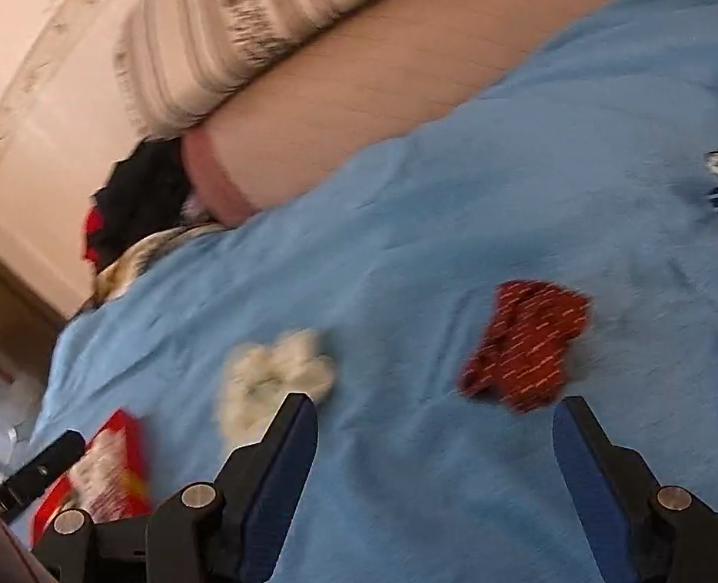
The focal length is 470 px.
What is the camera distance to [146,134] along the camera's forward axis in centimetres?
66.6

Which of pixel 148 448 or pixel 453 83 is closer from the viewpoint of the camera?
pixel 148 448

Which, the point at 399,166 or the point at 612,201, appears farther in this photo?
the point at 399,166

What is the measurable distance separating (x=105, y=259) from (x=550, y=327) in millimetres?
971

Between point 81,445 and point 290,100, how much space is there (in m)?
0.529

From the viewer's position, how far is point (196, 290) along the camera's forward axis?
66.0cm

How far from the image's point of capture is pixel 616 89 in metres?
0.365

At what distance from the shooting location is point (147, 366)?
23.87 inches

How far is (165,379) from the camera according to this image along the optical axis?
55.1 centimetres

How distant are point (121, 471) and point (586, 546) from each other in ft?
1.428

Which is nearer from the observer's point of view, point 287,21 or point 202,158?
point 287,21

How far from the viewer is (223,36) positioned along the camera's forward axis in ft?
1.823

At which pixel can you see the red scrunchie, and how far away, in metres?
(526, 345), 0.234 metres

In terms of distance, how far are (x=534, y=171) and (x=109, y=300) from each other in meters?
0.830

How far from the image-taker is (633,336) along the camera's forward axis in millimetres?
231

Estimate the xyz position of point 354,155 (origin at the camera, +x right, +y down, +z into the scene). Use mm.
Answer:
(-10, -190, 645)

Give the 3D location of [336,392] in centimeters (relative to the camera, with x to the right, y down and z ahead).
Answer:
(-1.8, 7.7, 35.3)

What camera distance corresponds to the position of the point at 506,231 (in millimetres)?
345
